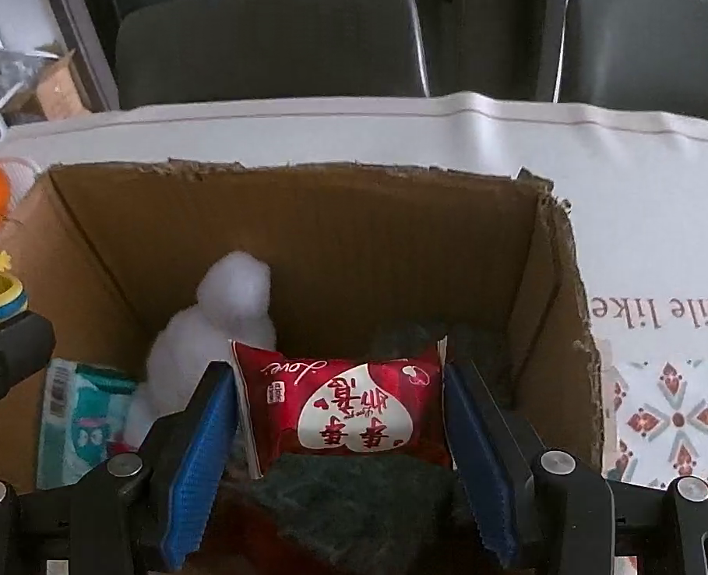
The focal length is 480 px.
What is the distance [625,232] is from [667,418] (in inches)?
6.07

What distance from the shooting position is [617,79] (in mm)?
460

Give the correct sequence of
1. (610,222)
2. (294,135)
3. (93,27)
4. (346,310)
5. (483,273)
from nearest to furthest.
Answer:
(483,273) → (346,310) → (610,222) → (294,135) → (93,27)

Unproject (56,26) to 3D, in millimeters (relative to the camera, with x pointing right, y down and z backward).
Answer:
(-1000, -854, -1206)

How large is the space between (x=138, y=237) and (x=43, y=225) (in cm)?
5.1

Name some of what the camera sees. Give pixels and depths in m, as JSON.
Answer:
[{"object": "red snack packet", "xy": [347, 404], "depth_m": 0.109}, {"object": "open cardboard box", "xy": [316, 209], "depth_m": 0.187}, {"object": "dark green cloth", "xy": [355, 513], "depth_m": 0.147}, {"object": "teal packet", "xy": [82, 404], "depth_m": 0.204}, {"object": "white plush toy", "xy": [223, 319], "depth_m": 0.208}]

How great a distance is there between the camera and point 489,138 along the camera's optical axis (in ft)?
1.364

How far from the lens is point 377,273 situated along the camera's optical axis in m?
0.209

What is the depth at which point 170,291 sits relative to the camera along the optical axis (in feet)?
0.840

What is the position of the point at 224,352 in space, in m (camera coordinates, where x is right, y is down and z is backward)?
(-0.059, 0.030, -0.213)

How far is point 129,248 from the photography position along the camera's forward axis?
0.233 meters

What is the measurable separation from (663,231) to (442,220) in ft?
0.879

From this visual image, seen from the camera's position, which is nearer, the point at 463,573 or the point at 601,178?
the point at 463,573

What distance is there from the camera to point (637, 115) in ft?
1.373

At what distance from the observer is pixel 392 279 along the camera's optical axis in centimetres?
21.0

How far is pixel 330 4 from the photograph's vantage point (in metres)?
0.432

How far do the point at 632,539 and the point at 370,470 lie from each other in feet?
0.338
